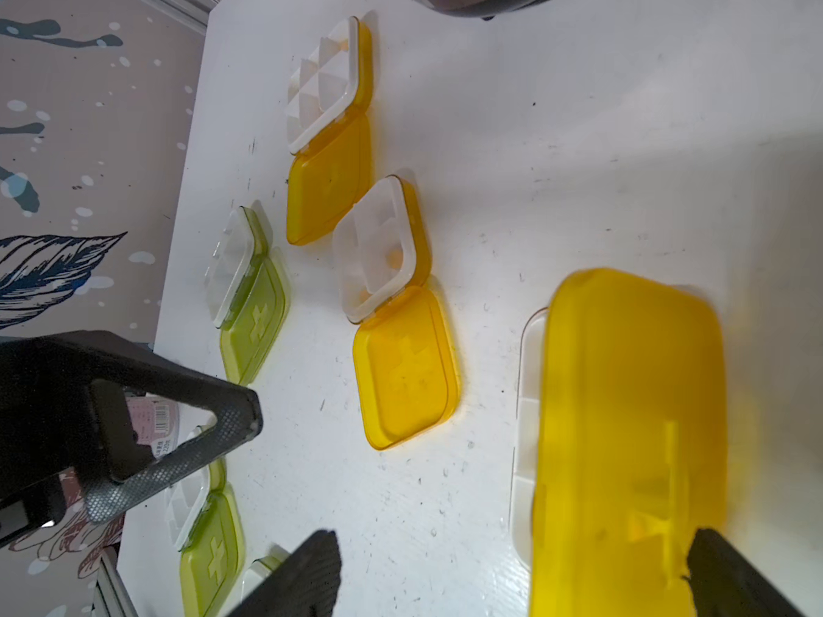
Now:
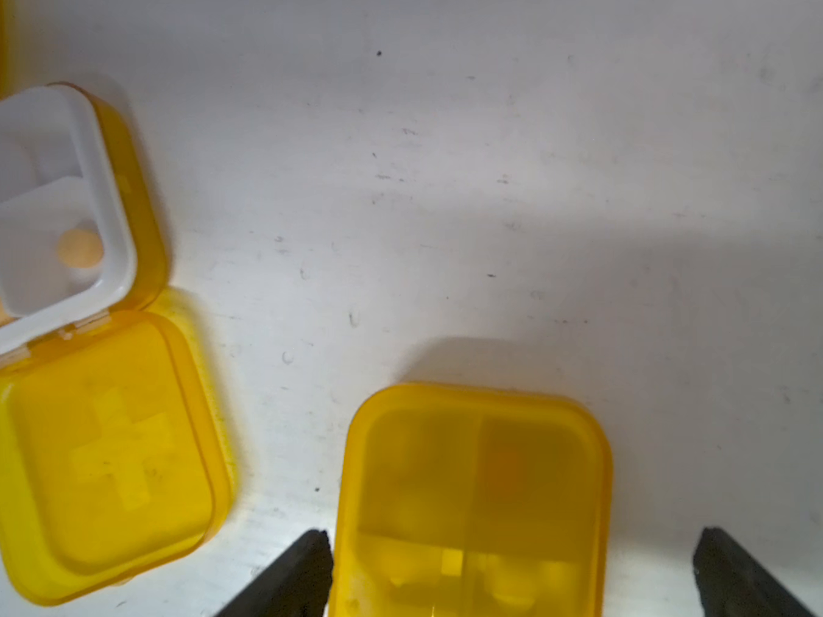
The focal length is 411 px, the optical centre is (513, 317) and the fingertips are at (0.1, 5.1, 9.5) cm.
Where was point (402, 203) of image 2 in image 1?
[549, 193]
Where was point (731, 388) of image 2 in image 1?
out of view
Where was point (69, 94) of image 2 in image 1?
[392, 179]
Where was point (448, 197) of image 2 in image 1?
[577, 180]
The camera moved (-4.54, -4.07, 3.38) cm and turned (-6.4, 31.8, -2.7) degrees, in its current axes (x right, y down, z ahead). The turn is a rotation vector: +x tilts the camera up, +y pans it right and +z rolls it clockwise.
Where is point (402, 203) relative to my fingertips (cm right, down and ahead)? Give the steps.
In image 1: (549, 193)
Lens distortion: small
With the camera's turn undone = (549, 193) rotated by (6.4, -31.8, 2.7) degrees = (310, 118)
Parallax in x = 310 − 402 = -92 px
Pixels from centre = 310 − 513 = -203 px
Depth = (focal length × move right − pixels from centre × move ahead) ÷ parallax = (411 × (-4.54) − (-203) × 3.38) ÷ (-92) = (-1865.94 − (-686.14)) ÷ (-92) = -1179.8 ÷ (-92) = 12.8 cm
Right of the camera ≈ -3.5 cm
Down from the camera ≈ -3.3 cm
Offset = (right, down, depth) − fingertips = (-3.5, -3.3, 12.8) − (0.1, 5.1, 9.5) = (-3.6, -8.4, 3.3) cm
Is that point where the fingertips would close? no
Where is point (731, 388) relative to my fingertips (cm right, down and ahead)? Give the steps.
In image 1: out of view, so can't triangulate
Estimated depth ≈ 11.9 cm
Right of the camera ≈ 6.3 cm
Down from the camera ≈ 1.9 cm
Offset = (right, down, depth) − fingertips = (6.3, 1.9, 11.9) − (0.1, 5.1, 9.5) = (6.2, -3.2, 2.4) cm
Is that point where the fingertips would close? no
